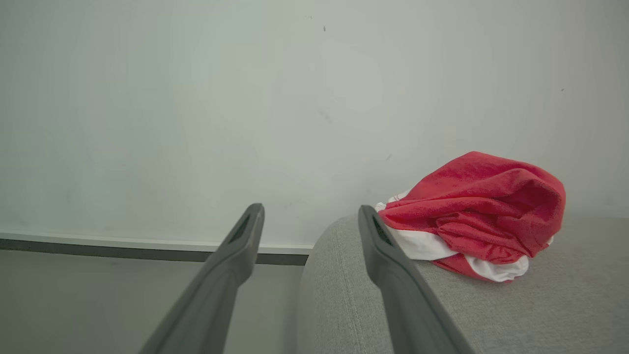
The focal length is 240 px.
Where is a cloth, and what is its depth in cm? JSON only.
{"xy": [474, 220], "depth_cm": 22.9}
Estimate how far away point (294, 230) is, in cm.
66.3
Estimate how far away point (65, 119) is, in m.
0.493
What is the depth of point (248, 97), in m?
0.494
